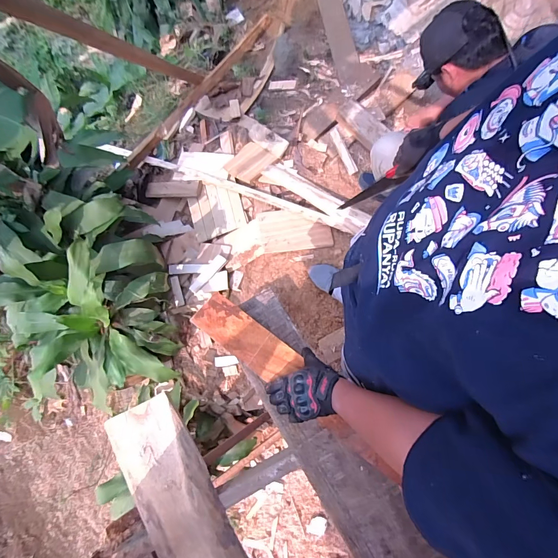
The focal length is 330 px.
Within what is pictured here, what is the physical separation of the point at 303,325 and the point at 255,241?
1.458 ft

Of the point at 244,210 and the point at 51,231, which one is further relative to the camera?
the point at 244,210

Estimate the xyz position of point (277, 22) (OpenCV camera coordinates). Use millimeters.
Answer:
(-7, -1517, 1938)

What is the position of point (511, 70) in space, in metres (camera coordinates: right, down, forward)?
(0.623, -0.560, 0.877)

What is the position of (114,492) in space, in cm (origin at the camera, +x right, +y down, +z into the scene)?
(-52.1, 67.5, 103.4)

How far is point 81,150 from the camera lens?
1199 mm

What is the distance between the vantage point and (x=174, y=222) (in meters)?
1.696

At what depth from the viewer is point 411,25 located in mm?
1567

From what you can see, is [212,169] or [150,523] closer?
[150,523]

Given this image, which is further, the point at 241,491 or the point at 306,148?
the point at 306,148

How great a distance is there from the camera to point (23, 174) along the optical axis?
1.204 m

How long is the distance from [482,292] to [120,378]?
116.2cm

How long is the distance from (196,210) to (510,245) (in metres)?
1.558

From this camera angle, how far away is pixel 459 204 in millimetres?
276

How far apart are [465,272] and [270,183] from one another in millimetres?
1443

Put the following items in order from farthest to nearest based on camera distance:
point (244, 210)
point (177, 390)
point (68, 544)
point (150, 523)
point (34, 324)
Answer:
point (68, 544)
point (244, 210)
point (177, 390)
point (34, 324)
point (150, 523)

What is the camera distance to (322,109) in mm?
1638

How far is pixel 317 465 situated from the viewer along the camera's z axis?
701mm

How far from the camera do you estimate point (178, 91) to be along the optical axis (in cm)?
214.4

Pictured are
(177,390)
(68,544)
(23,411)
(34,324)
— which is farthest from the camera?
(23,411)

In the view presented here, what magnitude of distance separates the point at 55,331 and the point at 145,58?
1.104 m

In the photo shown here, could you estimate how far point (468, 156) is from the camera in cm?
27.1

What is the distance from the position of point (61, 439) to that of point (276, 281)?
162.2cm
